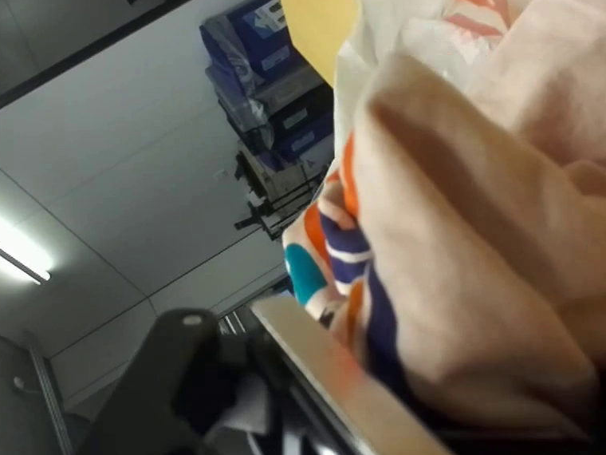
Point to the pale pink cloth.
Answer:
[485, 199]

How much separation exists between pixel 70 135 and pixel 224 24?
1.480 m

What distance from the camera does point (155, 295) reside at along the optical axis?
686.9cm

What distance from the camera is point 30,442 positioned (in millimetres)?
5311

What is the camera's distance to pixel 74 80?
166.33 inches

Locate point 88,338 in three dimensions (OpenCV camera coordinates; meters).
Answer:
(-2.420, 1.252, 6.583)

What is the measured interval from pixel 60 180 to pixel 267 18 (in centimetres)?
211.5

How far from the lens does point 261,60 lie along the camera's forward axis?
15.225 ft

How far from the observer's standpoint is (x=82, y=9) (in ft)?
14.353

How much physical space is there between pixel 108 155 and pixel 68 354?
110.64 inches

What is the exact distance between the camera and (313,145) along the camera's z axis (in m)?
5.594

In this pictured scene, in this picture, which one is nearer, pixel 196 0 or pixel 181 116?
pixel 196 0

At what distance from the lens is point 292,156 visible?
559.1 cm

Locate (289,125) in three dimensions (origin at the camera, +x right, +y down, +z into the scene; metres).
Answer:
(-0.127, -0.917, 5.250)

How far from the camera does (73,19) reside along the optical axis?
438.1 cm

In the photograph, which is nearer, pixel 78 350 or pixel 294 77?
pixel 294 77

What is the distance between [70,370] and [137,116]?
327.9 cm

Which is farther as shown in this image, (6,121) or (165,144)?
(165,144)
